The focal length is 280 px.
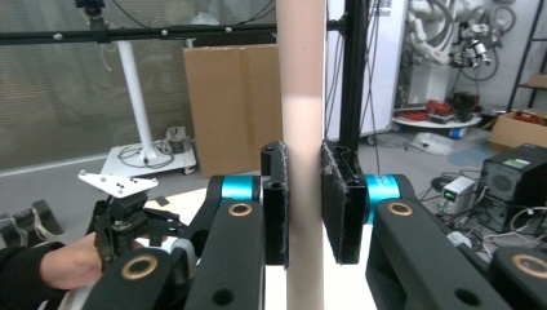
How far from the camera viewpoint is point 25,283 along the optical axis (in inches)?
14.69

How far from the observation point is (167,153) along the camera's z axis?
2331mm

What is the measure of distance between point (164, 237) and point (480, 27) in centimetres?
308.9

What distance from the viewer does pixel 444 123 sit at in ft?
8.149

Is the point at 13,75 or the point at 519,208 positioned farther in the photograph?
the point at 13,75

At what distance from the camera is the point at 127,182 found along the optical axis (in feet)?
1.217

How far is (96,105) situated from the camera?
7.528 ft

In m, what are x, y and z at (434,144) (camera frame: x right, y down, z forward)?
(1.370, -0.099, 2.361)

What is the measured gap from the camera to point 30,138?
220.5 cm

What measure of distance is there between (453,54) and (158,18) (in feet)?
8.331

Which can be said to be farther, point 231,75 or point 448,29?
point 448,29

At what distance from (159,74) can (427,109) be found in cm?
242.4

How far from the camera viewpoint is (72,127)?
228.6 centimetres

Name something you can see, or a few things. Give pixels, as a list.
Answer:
- pale handle [299, 129]

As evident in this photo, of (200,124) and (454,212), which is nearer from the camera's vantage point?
(454,212)

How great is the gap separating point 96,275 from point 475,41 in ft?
10.001

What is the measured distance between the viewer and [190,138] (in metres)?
2.589

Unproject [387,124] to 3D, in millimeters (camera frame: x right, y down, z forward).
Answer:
(1078, -291, 2617)
